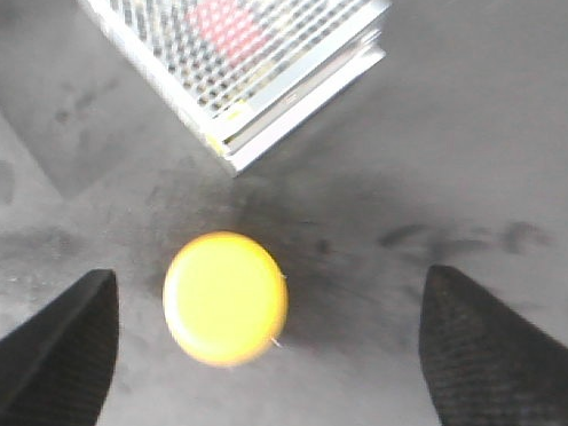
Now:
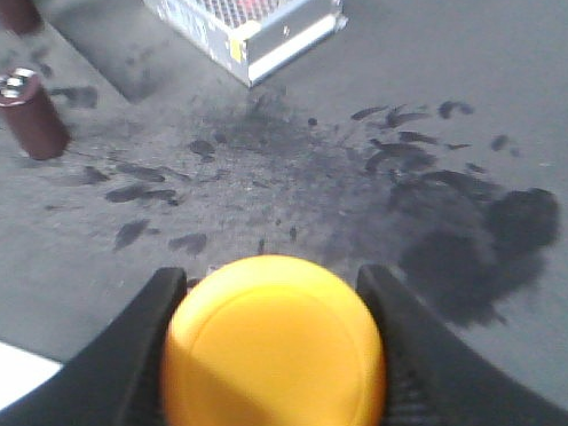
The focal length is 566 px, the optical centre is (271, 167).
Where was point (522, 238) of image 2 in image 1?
out of view
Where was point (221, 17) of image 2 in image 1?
[192, 87]
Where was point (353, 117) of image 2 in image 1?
[382, 242]
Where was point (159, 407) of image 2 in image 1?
on the gripper
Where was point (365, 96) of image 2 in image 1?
[401, 203]
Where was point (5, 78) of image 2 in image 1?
out of view
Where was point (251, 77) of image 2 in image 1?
[237, 166]
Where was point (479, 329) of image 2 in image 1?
out of view
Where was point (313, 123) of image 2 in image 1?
[324, 249]
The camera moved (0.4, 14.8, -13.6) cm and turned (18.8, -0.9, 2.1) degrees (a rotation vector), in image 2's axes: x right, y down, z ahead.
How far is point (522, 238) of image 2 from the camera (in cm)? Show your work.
Match in image 1: out of view, so can't triangulate
Estimated depth ≈ 31.2 cm
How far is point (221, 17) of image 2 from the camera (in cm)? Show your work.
Match in image 1: (192, 87)
Lens distortion: small
Without the rotation = (192, 87) rotated by (-18.8, 0.9, -2.1) degrees = (201, 277)
Parallax in y = 277 − 17 = 260 px
Pixels from centre = 277 − 167 = 110 px
Depth = (focal length × move down − pixels from centre × move ahead) / parallax = (566 × 14.8 − 110 × (-13.6)) / 260 = (8376.8 − (-1496)) / 260 = 9872.8 / 260 = 38.0 cm
